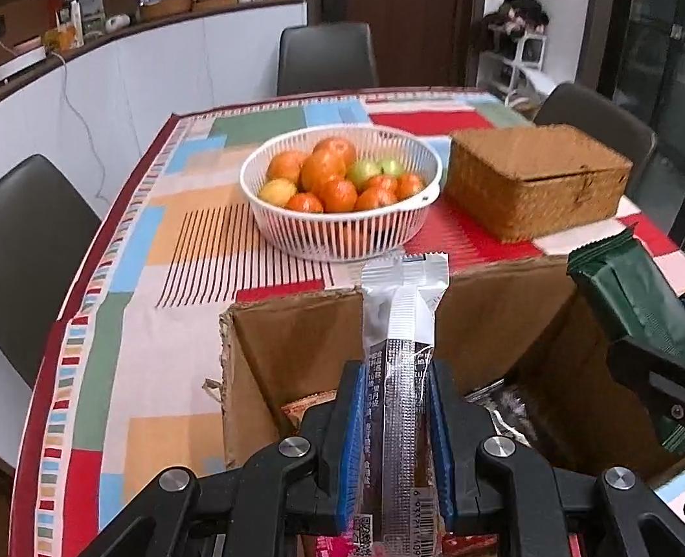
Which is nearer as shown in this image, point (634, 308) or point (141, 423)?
point (634, 308)

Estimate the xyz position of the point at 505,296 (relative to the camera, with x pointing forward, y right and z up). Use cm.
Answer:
(22.9, 9.9, -1.1)

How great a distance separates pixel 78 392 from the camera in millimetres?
328

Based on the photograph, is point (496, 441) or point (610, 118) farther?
point (610, 118)

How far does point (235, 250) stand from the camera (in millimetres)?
486

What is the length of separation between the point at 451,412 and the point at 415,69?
2462mm

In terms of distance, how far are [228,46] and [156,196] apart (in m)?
1.284

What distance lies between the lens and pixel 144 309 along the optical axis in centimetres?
41.4

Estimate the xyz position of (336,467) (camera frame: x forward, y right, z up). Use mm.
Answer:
(74, -2, -38)

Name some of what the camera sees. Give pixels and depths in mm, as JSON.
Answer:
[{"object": "open cardboard box", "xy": [304, 328], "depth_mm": 218}, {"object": "lidded wicker box", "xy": [535, 179], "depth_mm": 414}, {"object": "patchwork tablecloth", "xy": [140, 285], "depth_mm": 445}]

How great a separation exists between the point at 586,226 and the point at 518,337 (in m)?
0.342

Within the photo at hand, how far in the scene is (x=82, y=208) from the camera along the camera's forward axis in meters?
0.731

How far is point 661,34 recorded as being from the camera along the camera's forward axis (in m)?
0.976

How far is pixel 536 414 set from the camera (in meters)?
0.284

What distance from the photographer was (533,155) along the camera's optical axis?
0.458 m

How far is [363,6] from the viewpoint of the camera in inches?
72.77

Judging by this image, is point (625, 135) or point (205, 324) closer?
point (205, 324)

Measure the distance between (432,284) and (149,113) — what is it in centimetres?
196.3
